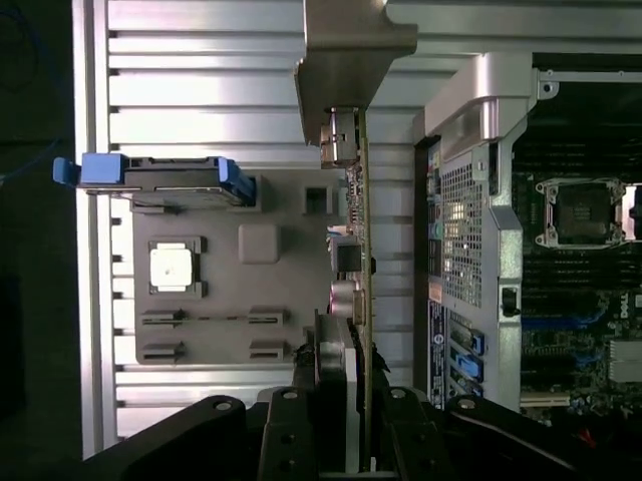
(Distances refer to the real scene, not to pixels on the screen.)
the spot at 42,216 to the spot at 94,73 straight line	102 centimetres
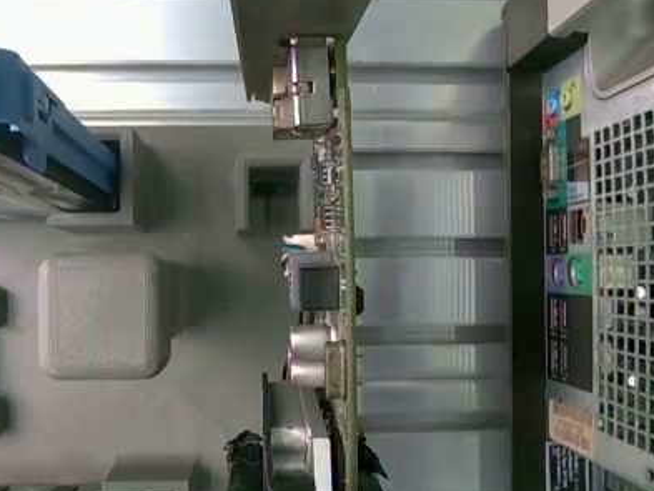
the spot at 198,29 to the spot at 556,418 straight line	23 centimetres
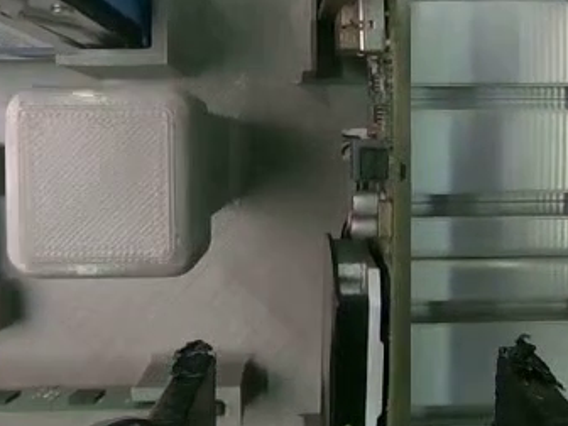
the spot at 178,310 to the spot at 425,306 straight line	9 centimetres
